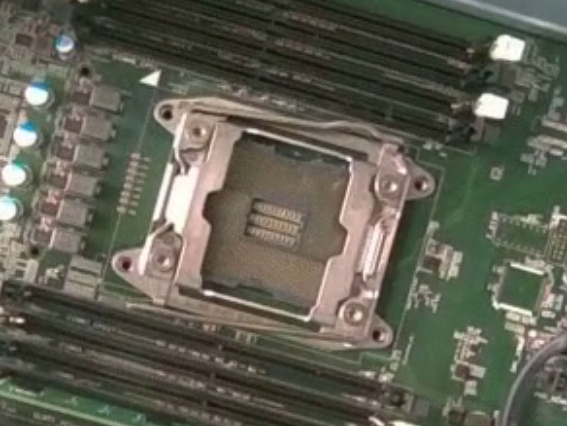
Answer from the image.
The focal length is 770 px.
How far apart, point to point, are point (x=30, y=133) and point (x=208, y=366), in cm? 10.3 cm
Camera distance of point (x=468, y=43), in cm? 28.5 cm
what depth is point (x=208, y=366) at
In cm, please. 26.9 cm
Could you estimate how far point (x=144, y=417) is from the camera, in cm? 25.1 cm
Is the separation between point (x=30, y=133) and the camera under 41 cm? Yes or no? Yes
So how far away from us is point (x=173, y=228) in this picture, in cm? 26.8 cm
